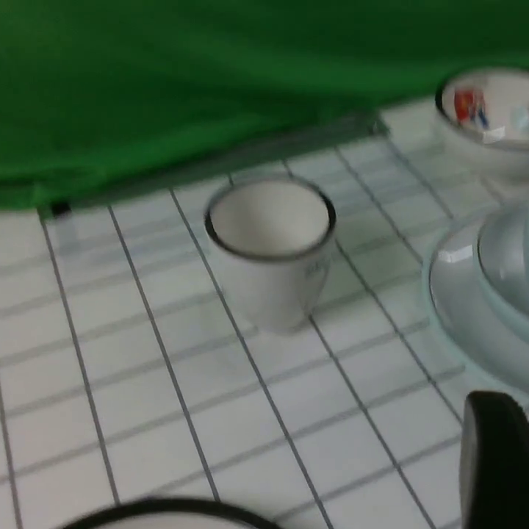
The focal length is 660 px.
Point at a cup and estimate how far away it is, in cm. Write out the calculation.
Pixel: (270, 219)
Edge pixels: (253, 324), (277, 176)
Apparent size = √((277 - 253)² + (324 - 176)²) = 150 px
True size ≈ 9.5 cm
Depth = focal length × true size / apparent size = 660 × 9.5 / 150 = 41.8 cm
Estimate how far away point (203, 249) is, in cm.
49.1
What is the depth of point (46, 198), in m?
0.516
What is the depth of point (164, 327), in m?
0.437
